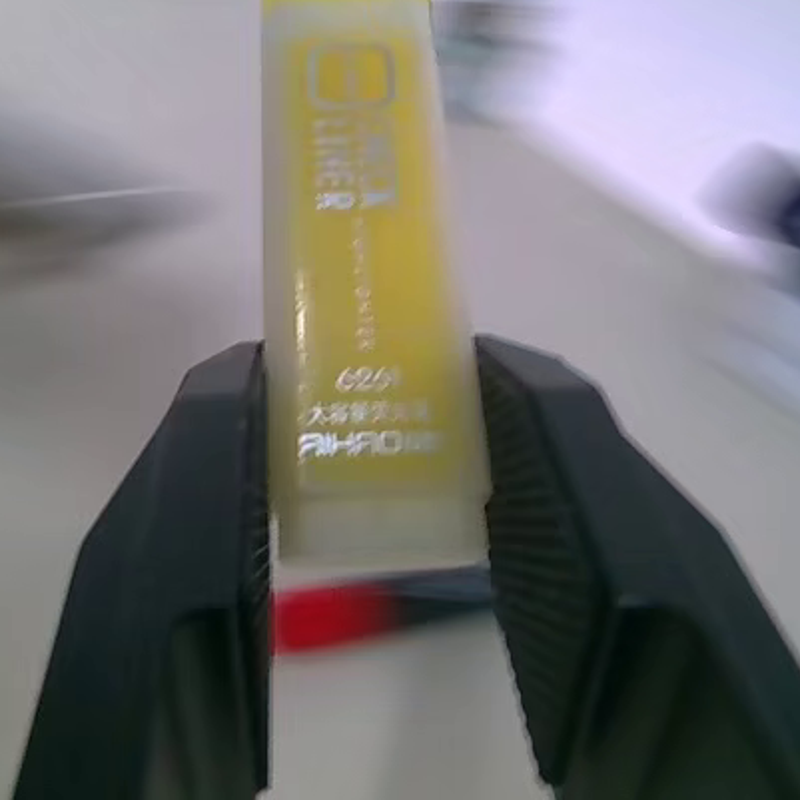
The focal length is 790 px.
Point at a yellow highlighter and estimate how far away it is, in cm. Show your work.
Location: (370, 224)
Endpoints: (264, 213), (443, 203)
Size in the image = √((443 - 264)² + (213 - 203)²) = 179 px
Physical size ≈ 2.2 cm
Distance from the camera = focal length × physical size / size in the image = 790 × 2.2 / 179 = 9.7 cm
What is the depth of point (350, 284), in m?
0.092
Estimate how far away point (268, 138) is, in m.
0.103
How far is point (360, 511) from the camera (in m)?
0.083
